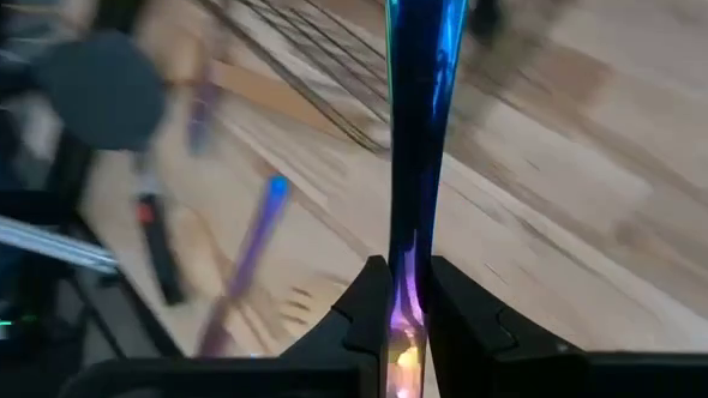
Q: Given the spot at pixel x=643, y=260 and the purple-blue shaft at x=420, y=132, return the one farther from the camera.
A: The spot at pixel x=643, y=260
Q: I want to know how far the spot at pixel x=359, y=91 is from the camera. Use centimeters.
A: 29.1 cm
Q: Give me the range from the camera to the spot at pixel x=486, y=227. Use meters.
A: 0.241 m
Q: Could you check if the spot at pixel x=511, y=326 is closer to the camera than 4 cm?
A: No
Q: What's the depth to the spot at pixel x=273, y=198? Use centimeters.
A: 33.7 cm
